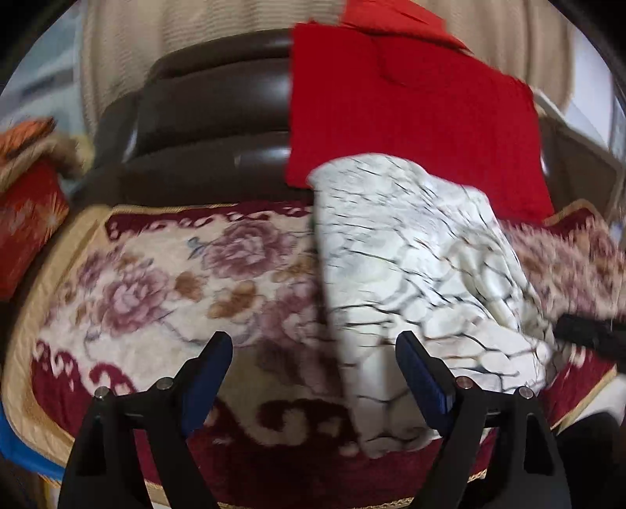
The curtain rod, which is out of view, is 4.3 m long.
Question: Check whether the distance from the camera to the red garment at (411,118) is below 0.21 m. True or false?
Answer: False

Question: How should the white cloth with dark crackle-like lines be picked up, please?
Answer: Pinch a fold of the cloth gently and lift it slowly so that it doesn't snag or drag the cover beneath.

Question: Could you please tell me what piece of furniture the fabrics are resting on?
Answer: A dark sofa

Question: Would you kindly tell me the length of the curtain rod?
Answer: 4.3 m

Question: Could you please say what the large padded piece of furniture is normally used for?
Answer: Sitting or lounging on

Question: What's the camera depth reading for point (279,296)? (in metres) Digits only.
Answer: 0.271

